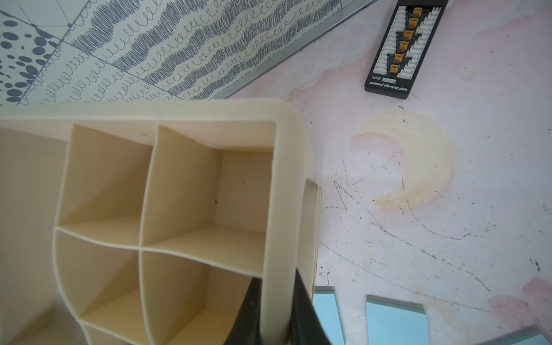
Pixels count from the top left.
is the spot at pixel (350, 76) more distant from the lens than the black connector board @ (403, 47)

yep

